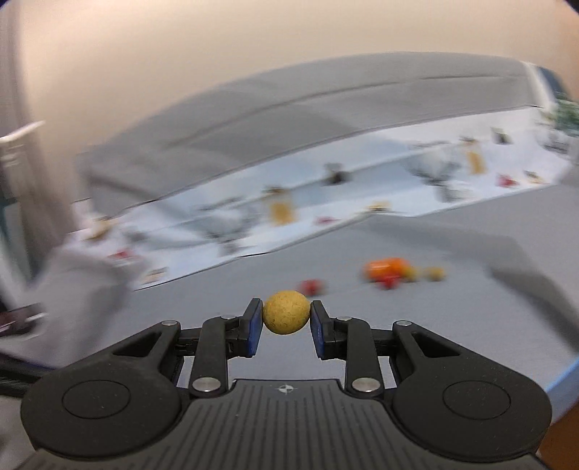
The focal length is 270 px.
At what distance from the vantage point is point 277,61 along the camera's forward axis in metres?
0.722

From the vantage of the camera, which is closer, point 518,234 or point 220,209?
point 518,234

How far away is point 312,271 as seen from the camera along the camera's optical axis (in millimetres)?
546

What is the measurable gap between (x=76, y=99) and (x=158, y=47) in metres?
0.399

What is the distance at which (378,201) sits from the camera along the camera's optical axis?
25.58 inches

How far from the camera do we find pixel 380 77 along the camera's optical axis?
2.036 feet

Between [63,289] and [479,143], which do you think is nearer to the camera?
[63,289]

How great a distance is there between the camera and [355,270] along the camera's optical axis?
512mm

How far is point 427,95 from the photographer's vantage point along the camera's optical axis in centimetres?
62.8

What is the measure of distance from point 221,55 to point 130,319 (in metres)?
0.817

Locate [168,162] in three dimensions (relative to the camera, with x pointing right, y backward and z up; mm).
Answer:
(-331, -678, 224)

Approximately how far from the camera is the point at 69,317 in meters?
0.402

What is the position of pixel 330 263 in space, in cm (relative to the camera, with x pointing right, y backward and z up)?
(8.8, -54.9, -4.2)

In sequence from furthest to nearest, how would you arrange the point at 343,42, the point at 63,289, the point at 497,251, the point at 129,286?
the point at 343,42 > the point at 129,286 > the point at 63,289 > the point at 497,251

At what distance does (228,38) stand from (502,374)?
3.201 feet

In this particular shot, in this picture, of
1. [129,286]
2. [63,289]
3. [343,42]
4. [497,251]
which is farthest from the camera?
[343,42]

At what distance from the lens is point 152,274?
0.701 metres

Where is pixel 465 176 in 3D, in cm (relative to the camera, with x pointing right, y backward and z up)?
(52.8, -66.3, 19.9)

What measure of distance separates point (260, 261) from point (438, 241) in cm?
39.3

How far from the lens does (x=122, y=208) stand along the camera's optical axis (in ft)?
2.291

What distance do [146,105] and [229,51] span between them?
1.102ft

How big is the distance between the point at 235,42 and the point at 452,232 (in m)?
0.831

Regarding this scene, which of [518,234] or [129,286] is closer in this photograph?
[518,234]
